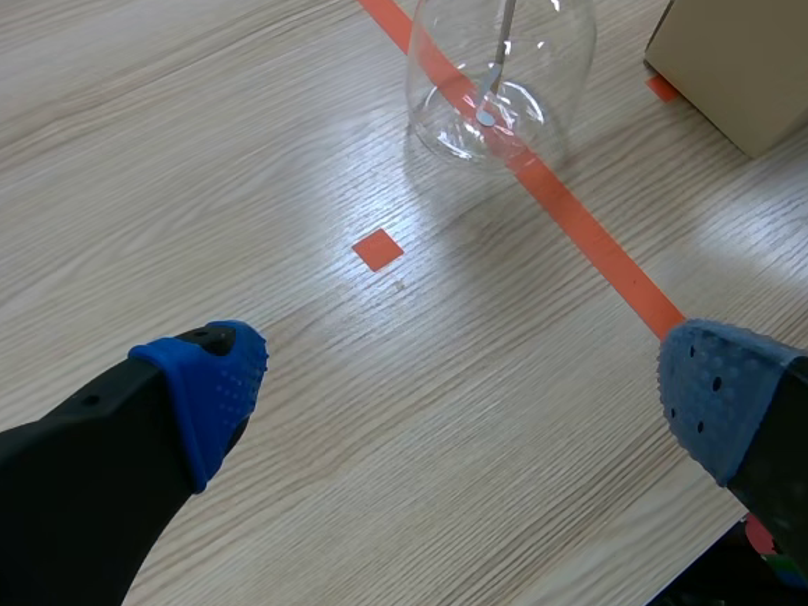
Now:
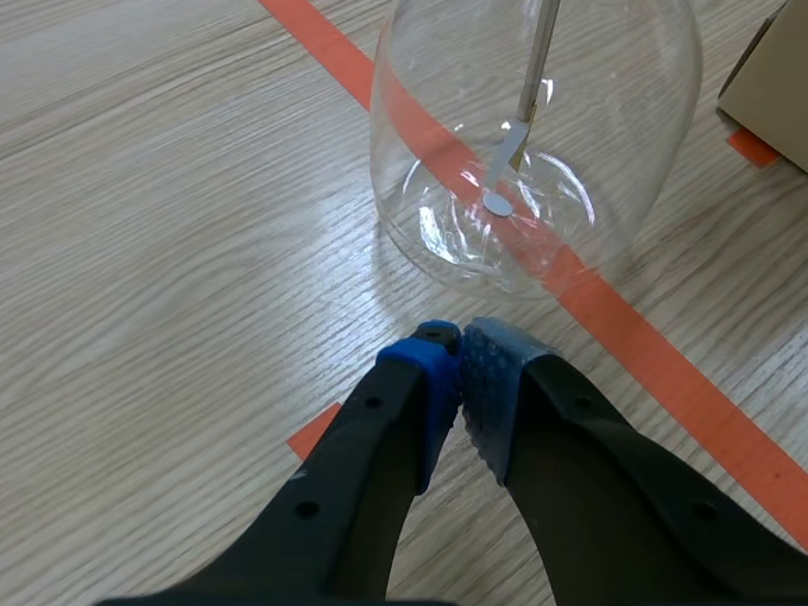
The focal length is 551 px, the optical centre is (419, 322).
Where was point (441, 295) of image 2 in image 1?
[446, 171]
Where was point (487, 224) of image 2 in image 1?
[478, 131]
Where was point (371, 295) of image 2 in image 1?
[402, 170]
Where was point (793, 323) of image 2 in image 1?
[664, 200]
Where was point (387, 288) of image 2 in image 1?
[412, 166]
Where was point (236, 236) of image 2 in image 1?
[319, 130]
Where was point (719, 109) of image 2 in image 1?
[645, 60]
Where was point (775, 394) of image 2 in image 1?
[644, 239]
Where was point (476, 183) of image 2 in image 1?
[472, 104]
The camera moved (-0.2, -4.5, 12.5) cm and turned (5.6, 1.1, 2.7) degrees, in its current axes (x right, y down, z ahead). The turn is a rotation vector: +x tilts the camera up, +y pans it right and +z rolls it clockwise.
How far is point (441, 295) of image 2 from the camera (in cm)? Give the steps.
In image 1: (446, 171)
Lens distortion: small
With the camera's turn undone = (446, 171) rotated by (-5.6, -1.1, -2.7) degrees = (429, 227)
Disparity in y = 227 - 295 = -68 px
Pixels from centre = 227 - 322 = -95 px
Depth = (focal length * move down - pixels from centre * move ahead) / disparity = (551 * (-4.5) - (-95) * 12.5) / (-68) = (-2479.5 - (-1187.5)) / (-68) = -1292 / (-68) = 19.0 cm
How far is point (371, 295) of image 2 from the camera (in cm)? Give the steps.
In image 1: (402, 170)
Lens distortion: small
With the camera's turn undone = (402, 170) rotated by (-5.6, -1.1, -2.7) degrees = (386, 228)
Disparity in y = 228 - 295 = -67 px
Pixels from centre = 228 - 322 = -94 px
Depth = (focal length * move down - pixels from centre * move ahead) / disparity = (551 * (-4.5) - (-94) * 12.5) / (-67) = (-2479.5 - (-1175)) / (-67) = -1304.5 / (-67) = 19.5 cm
